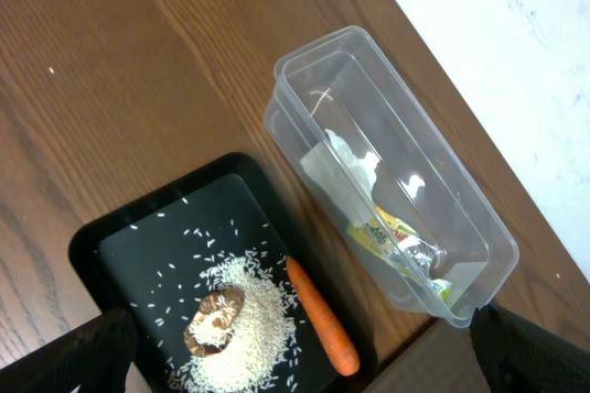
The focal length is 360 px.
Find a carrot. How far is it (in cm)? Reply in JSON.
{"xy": [338, 345], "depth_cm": 36.7}
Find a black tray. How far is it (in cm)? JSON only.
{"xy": [119, 253], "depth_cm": 34.0}
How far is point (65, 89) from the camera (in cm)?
35.9
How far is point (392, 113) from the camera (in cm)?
42.6
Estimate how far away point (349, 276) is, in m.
0.42
